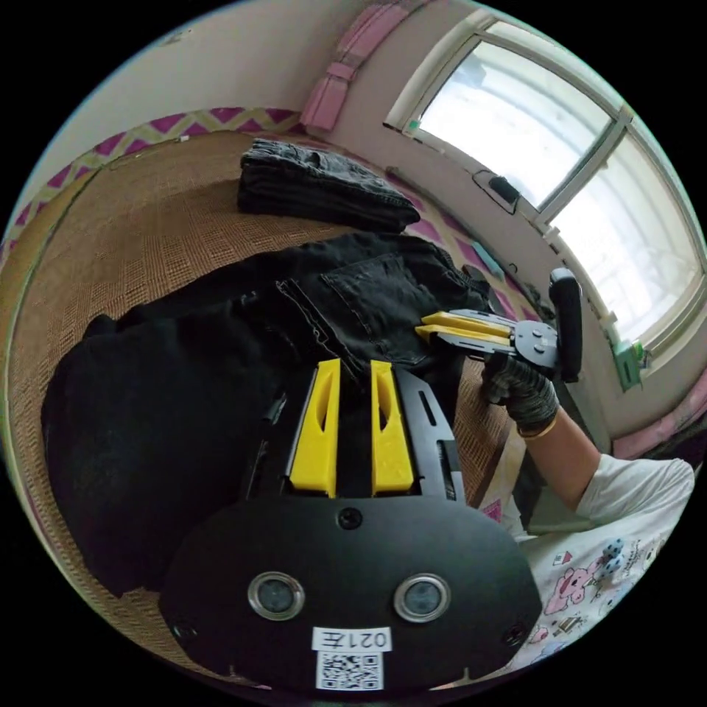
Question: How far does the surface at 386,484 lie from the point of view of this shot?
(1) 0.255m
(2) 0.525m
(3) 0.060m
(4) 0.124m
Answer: 3

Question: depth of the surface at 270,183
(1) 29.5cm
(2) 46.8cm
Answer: 1

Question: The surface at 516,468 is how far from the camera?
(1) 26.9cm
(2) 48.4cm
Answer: 1

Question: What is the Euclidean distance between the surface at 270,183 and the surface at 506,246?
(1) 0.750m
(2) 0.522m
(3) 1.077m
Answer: 3

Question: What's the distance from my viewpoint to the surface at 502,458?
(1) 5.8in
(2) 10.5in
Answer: 2

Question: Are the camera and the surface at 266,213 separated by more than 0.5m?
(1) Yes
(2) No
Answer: 2

